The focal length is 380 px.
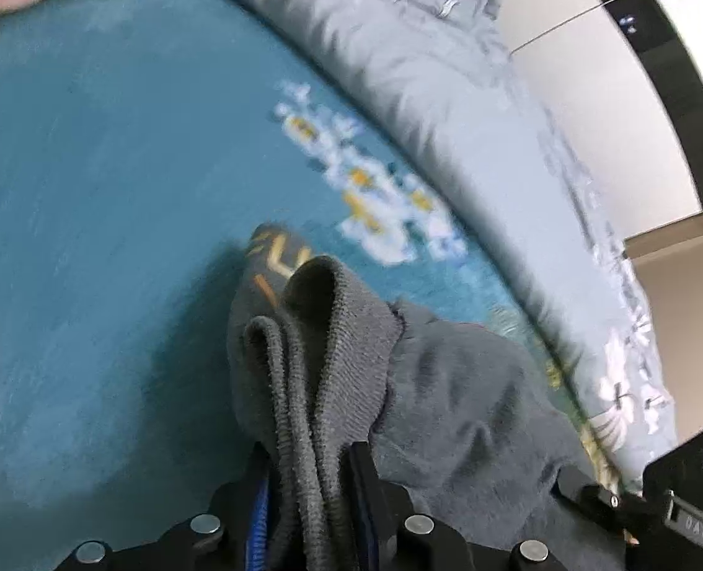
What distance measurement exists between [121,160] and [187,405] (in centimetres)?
14.4

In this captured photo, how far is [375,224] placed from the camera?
0.314 meters

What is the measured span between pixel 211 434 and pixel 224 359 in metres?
0.040

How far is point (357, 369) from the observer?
13.0 cm

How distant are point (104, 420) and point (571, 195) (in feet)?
3.458

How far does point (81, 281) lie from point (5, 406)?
70 mm

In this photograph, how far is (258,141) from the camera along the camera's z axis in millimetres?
258

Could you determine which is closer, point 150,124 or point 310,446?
point 310,446

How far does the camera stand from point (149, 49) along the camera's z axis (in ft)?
0.720

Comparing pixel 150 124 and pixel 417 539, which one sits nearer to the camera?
pixel 417 539

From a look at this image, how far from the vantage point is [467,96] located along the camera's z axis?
54.0cm

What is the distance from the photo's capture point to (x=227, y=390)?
18.3cm

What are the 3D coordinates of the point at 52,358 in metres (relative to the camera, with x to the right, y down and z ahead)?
(-0.132, 0.028, 0.129)

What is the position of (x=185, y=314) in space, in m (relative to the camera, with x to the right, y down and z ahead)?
(-0.085, 0.013, 0.182)

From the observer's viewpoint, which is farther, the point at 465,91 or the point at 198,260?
the point at 465,91

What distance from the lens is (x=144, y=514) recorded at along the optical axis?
0.132m

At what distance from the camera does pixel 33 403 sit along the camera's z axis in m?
0.116

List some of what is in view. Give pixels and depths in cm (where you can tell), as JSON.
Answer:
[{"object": "teal floral bedspread", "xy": [9, 262], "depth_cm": 12.6}, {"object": "light grey floral quilt", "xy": [393, 26], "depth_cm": 45.7}, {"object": "grey knit garment", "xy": [455, 411]}]
